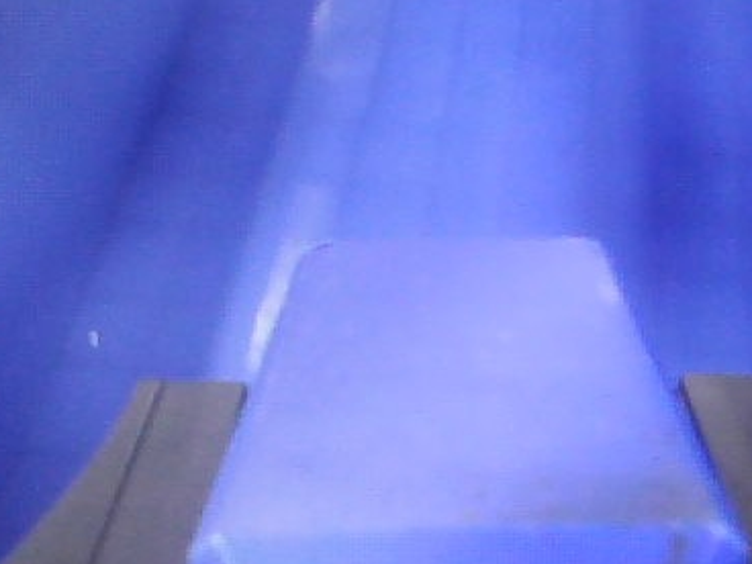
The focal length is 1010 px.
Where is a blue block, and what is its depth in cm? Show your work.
Location: (460, 503)
Edges: (223, 467), (706, 467)
Size in the image = 706 − 223 = 483 px
Actual size ≈ 3.9 cm
Depth = focal length × actual size ÷ size in the image = 1010 × 3.9 ÷ 483 = 8.2 cm
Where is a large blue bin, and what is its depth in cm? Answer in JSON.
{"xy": [738, 1], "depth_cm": 49.7}
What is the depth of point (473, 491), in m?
0.079
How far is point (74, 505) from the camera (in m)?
0.096
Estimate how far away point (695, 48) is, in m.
0.476
